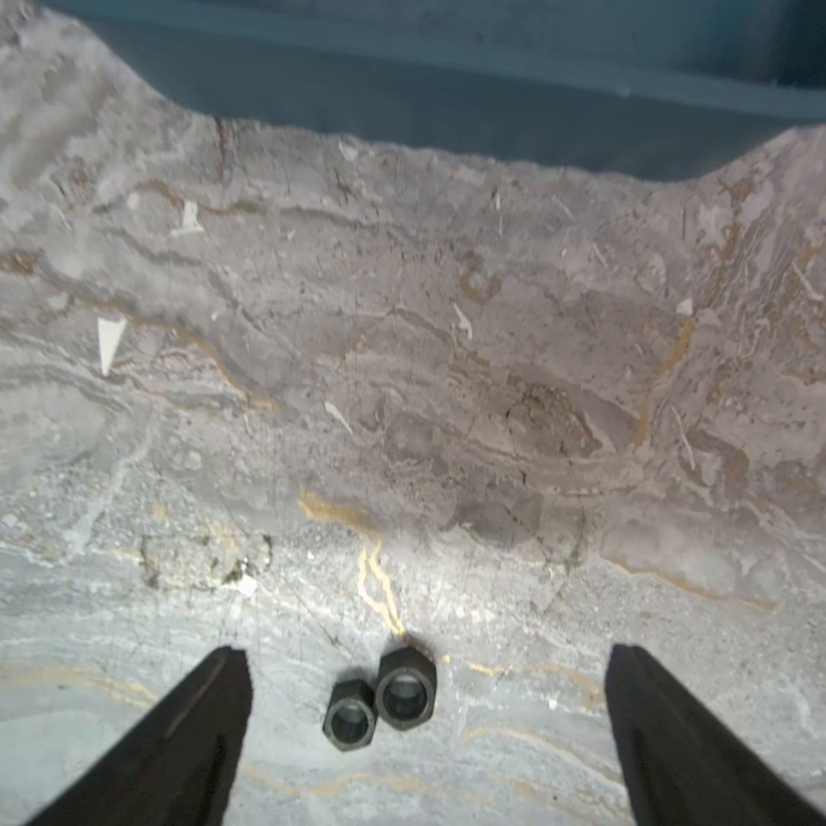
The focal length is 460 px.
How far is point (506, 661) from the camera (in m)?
0.171
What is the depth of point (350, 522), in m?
0.168
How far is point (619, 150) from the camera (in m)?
0.141
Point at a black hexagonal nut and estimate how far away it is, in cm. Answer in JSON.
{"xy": [405, 678], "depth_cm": 16.6}
